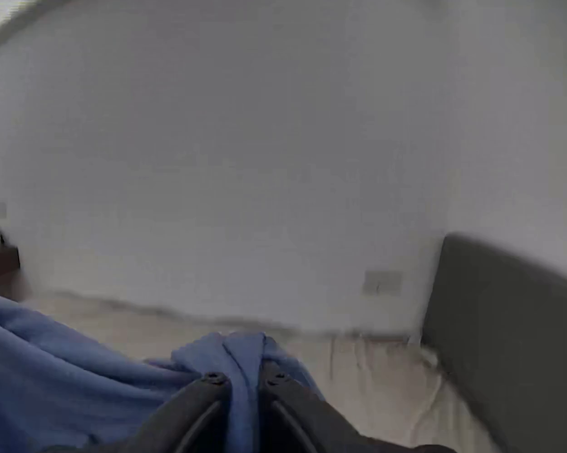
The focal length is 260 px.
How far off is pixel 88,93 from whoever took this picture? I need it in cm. roughly 89.9 centimetres
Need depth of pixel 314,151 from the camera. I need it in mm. roughly 971 millimetres
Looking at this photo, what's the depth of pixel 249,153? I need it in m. roughly 0.967 metres
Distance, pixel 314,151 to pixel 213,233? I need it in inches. roughly 20.2 inches
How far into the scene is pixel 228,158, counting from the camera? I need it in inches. roughly 38.1 inches
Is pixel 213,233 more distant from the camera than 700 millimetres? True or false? true
